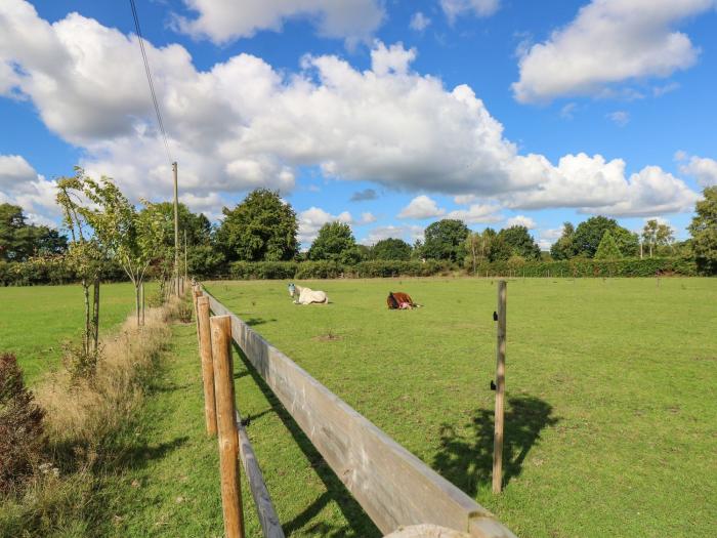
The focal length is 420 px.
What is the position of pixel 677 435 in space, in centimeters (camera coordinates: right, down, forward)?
(379, 197, 494)

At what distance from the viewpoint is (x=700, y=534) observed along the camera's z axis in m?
3.14

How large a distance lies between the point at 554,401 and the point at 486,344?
431cm

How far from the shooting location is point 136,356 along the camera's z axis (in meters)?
7.79

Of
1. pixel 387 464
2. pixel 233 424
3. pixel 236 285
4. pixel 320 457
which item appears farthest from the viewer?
pixel 236 285

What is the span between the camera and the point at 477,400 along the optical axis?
20.6 feet

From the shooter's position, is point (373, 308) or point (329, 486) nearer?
point (329, 486)

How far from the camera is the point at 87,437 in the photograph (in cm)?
447

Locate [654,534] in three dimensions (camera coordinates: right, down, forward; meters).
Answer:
(2.22, 2.00, 3.13)

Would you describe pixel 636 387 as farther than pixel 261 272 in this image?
No

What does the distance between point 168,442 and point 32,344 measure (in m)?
9.40

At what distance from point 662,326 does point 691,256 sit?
51065mm

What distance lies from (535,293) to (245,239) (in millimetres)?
52685

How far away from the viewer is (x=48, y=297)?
29.9 metres

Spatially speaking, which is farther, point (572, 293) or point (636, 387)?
point (572, 293)

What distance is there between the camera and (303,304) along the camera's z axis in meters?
22.2

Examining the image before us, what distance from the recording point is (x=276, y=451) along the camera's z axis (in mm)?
4652

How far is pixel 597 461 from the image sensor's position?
169 inches

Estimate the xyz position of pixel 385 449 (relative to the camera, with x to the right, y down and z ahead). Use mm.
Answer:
(92, 609, 1407)

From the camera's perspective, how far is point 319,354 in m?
9.73

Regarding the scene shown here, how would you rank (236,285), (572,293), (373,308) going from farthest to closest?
(236,285) > (572,293) > (373,308)

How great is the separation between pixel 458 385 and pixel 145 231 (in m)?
9.02

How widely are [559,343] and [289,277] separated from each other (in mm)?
51053
